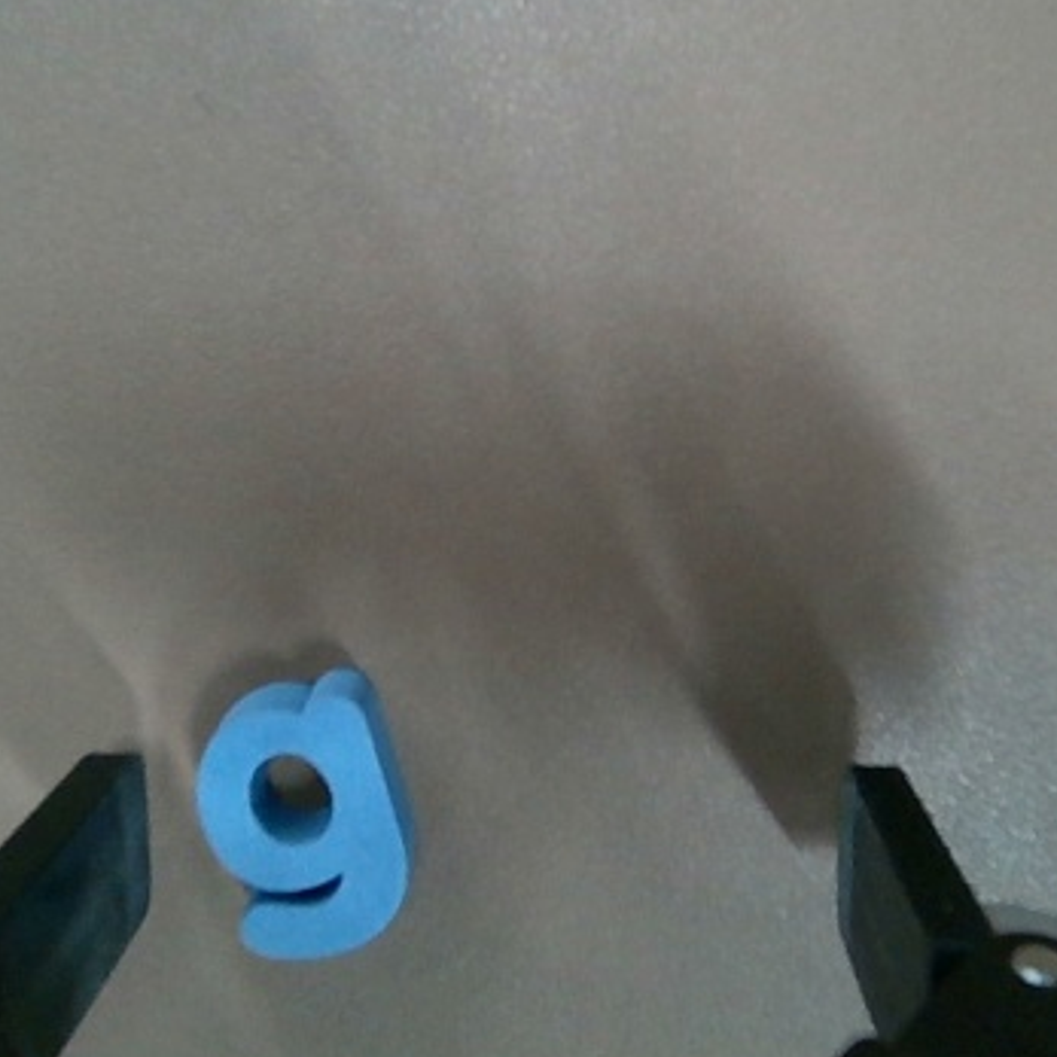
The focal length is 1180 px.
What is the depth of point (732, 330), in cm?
14.5
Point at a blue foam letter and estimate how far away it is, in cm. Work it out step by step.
Position in the image: (327, 869)
Edges: (268, 685), (344, 952)
Span in the image = sqrt((344 - 268)**2 + (952 - 685)**2) = 278 px
True span ~ 3.5 cm
Distance = focal length * true span / span in the image = 1180 * 3.5 / 278 = 14.9 cm
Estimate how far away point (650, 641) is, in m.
0.15
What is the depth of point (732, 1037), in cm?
15.9
